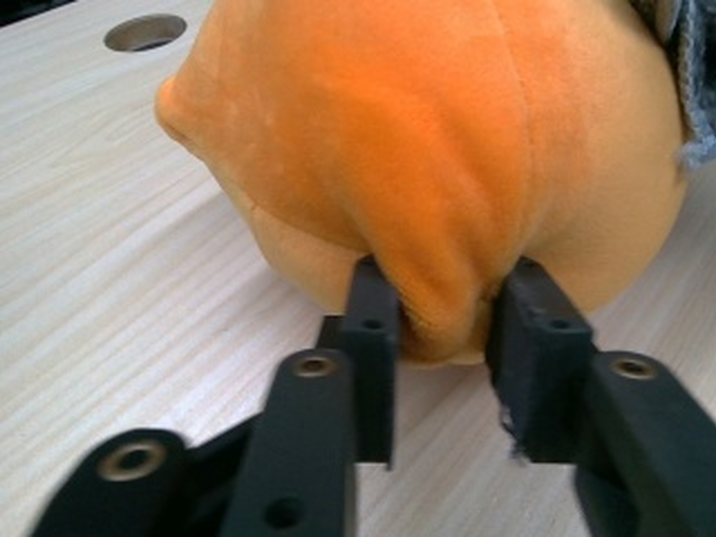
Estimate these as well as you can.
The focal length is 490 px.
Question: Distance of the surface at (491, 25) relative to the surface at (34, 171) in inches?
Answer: 8.9

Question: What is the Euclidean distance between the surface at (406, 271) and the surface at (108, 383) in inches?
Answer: 4.6

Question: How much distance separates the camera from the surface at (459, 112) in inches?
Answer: 3.1

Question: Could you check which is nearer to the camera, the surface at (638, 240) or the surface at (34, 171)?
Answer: surface at (638, 240)

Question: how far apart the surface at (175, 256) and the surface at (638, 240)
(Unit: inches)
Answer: 6.2

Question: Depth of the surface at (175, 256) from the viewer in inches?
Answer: 7.5

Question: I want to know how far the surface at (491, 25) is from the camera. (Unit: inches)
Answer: 3.1

